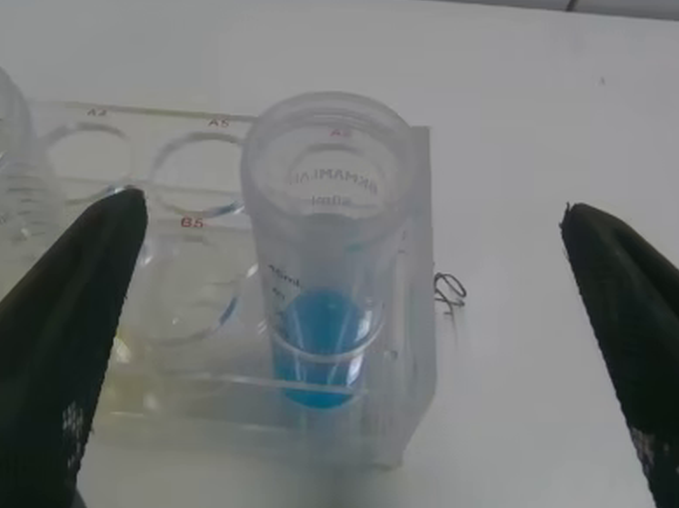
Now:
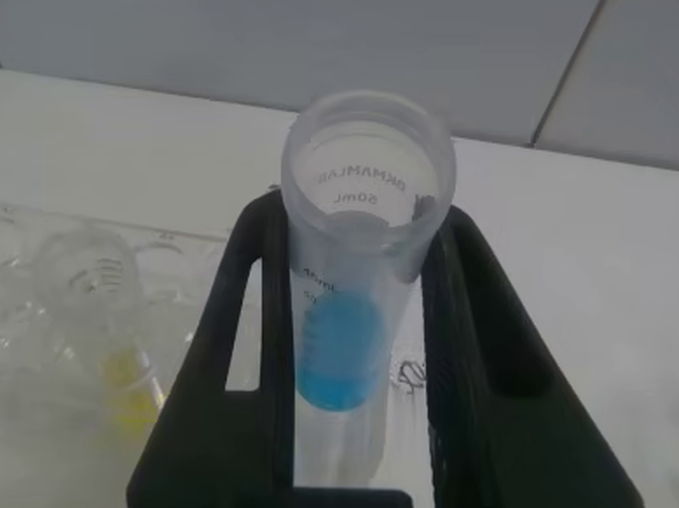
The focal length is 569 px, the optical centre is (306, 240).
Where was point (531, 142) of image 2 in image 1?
[569, 6]
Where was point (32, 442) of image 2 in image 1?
out of view
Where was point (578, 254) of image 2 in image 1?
[643, 131]
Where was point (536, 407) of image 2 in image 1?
on the gripper
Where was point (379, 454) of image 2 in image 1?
[414, 395]
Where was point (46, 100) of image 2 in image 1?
out of view
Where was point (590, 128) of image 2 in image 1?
out of view
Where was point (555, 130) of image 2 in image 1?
out of view
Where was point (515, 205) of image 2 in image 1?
[558, 78]
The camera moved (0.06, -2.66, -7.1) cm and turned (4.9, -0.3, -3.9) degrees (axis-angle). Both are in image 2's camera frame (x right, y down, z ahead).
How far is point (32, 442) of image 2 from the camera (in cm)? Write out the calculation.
Same point in image 1: out of view, so can't triangulate
Depth ~ 25.8 cm
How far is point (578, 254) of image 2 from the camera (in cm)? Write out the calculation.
Same point in image 1: (643, 131)
Lens distortion: small
With the camera's turn undone = (643, 131) rotated by (-4.9, 0.3, 3.9) degrees = (648, 203)
Shift in x = 648 - 578 = 70 px
Pixels from centre = 648 - 306 = 342 px
Depth = (focal length * move right - pixels from centre * move ahead) / shift = (569 * 0.06 - 342 * (-7.1)) / 70 = (34.14 - (-2428.2)) / 70 = 2462.34 / 70 = 35.2 cm
